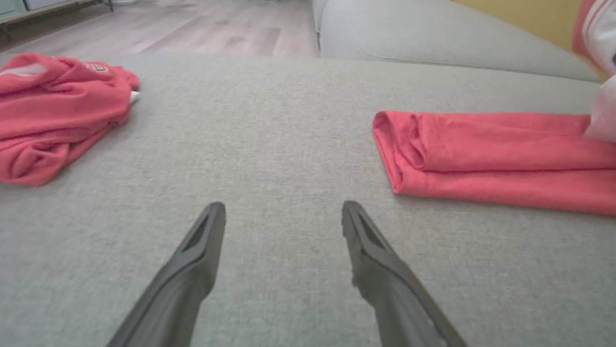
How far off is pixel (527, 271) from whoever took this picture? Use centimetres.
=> Close to 16.5 centimetres.
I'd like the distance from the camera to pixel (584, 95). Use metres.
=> Roughly 0.366 metres from the viewpoint.
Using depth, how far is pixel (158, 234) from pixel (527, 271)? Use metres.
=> ~0.205 metres
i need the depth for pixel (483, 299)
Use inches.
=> That's 6.0 inches.
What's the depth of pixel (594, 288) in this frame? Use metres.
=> 0.162 metres from the camera.
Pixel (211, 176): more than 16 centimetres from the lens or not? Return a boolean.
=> true
